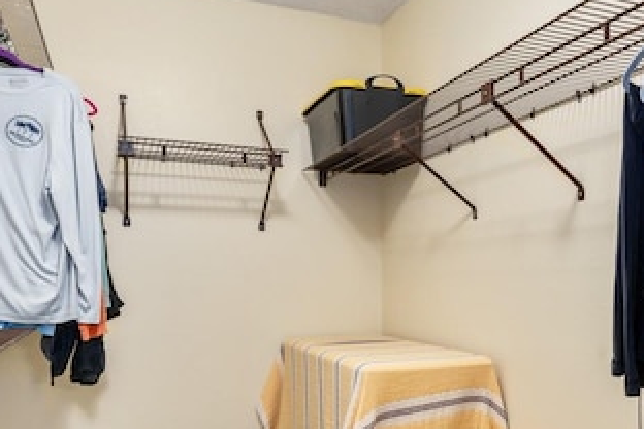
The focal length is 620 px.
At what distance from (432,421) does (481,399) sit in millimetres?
201

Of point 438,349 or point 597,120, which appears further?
point 438,349

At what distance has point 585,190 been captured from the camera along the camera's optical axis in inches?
63.2

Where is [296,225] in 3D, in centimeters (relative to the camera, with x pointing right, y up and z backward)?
(-10, -6, -301)

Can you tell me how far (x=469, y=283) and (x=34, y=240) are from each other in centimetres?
142

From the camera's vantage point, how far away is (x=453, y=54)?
8.08 ft

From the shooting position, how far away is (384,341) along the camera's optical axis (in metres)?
2.62

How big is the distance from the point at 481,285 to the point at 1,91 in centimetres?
164

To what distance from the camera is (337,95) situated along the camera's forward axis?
2561mm

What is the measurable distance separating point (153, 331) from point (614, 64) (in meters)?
2.12

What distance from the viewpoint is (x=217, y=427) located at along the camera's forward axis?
2823 millimetres

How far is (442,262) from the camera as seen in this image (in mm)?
2459

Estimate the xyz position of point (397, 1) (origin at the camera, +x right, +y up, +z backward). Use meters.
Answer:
(0.37, 0.97, -2.94)

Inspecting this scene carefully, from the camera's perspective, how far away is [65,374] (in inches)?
106

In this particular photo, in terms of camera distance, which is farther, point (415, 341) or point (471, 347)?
point (415, 341)

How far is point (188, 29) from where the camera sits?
2.96 m

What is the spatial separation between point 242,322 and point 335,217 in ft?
2.17

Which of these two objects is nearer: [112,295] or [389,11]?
[112,295]

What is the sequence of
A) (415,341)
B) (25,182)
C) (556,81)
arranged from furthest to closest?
(415,341), (25,182), (556,81)

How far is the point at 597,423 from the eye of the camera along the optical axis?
1509mm

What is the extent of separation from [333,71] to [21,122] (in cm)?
143

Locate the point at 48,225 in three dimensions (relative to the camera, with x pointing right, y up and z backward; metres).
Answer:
(-0.82, -0.05, -2.14)

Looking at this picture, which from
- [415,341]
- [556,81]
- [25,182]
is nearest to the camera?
[556,81]
